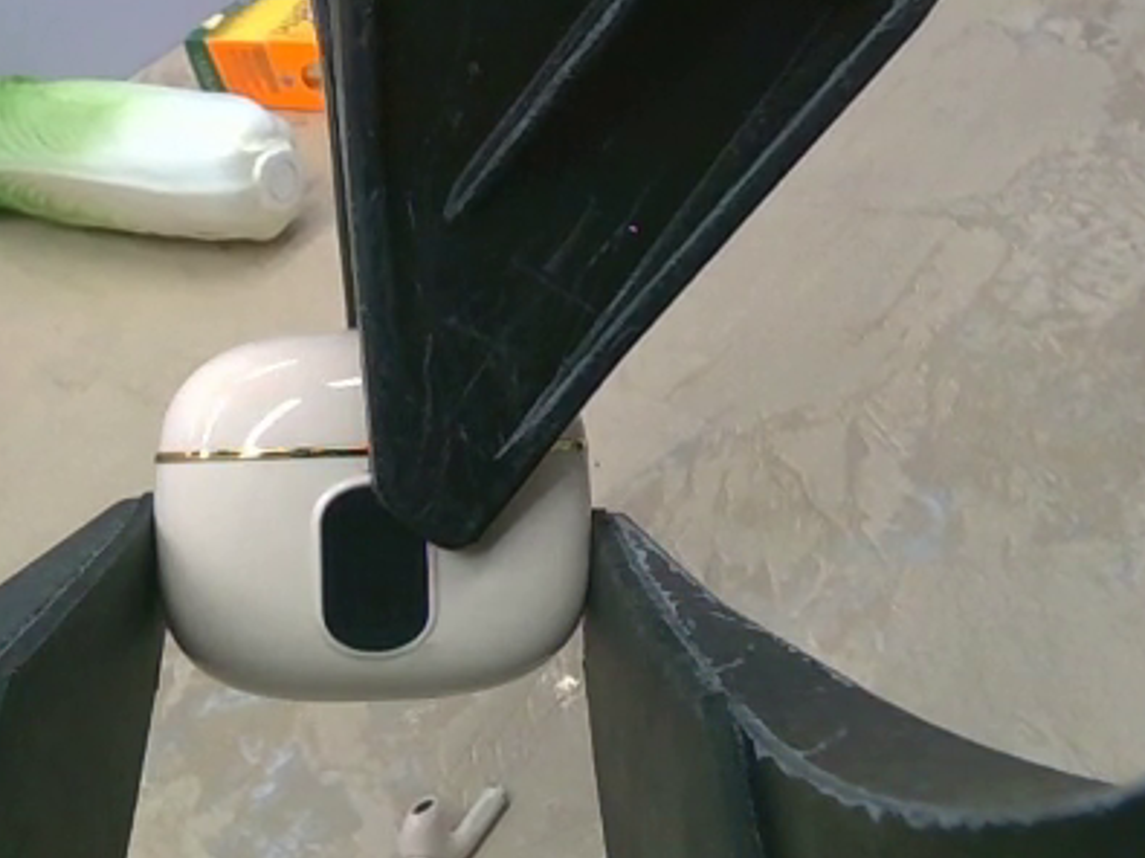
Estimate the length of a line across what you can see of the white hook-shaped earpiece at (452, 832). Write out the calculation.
Real size: about 2.6 cm
Edges: (399, 841), (494, 825)
Size in pixels = sqrt((494 - 399)^2 + (841 - 825)^2) = 96 px
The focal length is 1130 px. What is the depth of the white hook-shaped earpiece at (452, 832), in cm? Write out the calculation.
Distance from the camera = focal length * real size / size in pixels = 1130 * 2.6 / 96 = 30.6 cm
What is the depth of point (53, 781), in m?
0.100
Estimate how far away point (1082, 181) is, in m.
0.452
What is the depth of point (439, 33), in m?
0.117
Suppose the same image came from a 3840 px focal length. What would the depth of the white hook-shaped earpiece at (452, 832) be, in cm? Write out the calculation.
Distance from the camera = focal length * real size / size in pixels = 3840 * 2.6 / 96 = 104.0 cm
